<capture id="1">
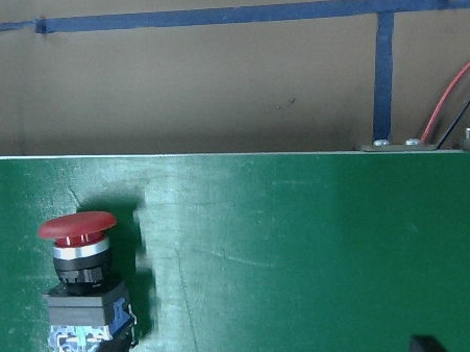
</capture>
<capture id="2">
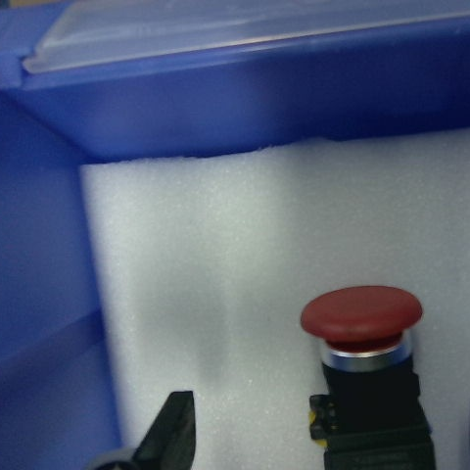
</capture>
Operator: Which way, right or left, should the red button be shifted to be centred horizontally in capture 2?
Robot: left
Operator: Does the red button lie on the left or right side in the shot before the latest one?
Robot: left
